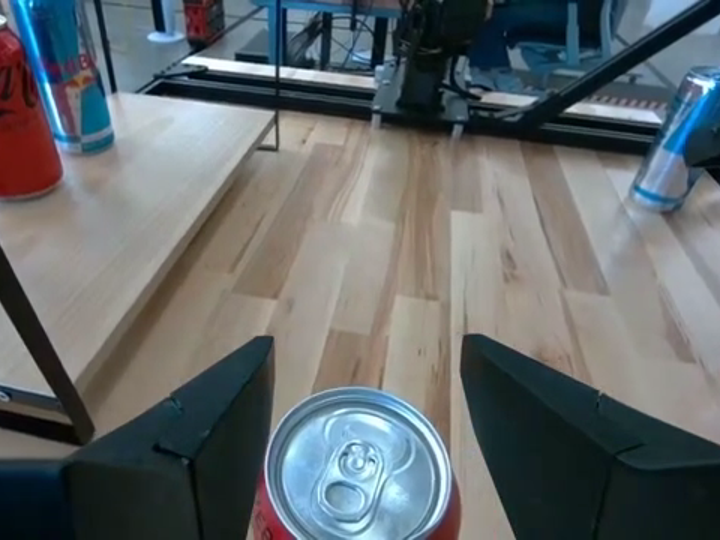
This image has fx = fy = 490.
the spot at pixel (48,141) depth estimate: 365 mm
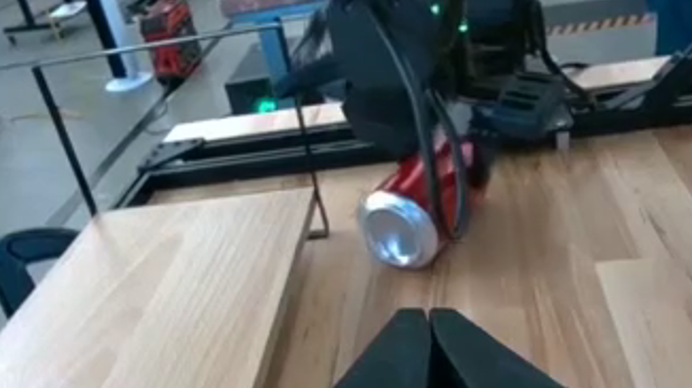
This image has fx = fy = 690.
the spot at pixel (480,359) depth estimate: 84 mm
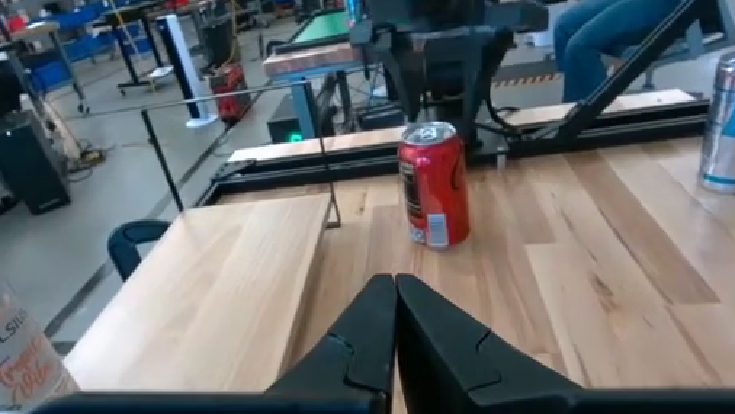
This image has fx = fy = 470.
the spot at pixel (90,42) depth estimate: 4856 mm
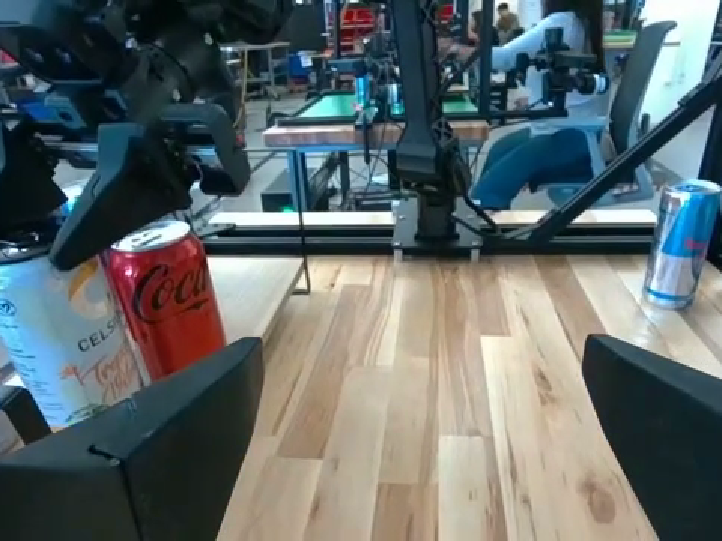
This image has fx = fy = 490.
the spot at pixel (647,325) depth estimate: 501 mm
